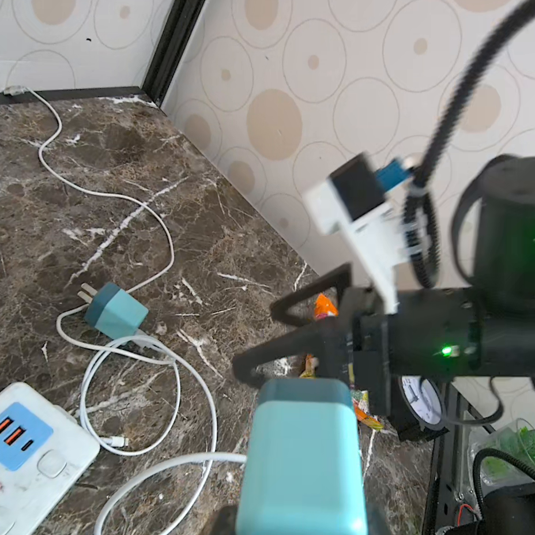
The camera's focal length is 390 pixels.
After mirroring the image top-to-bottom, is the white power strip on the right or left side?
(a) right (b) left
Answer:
b
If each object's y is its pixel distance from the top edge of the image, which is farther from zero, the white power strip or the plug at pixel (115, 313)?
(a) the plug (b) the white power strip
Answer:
b
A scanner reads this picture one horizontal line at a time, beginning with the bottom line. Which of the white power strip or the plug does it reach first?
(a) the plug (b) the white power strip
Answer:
b
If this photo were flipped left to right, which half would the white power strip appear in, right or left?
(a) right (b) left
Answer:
a
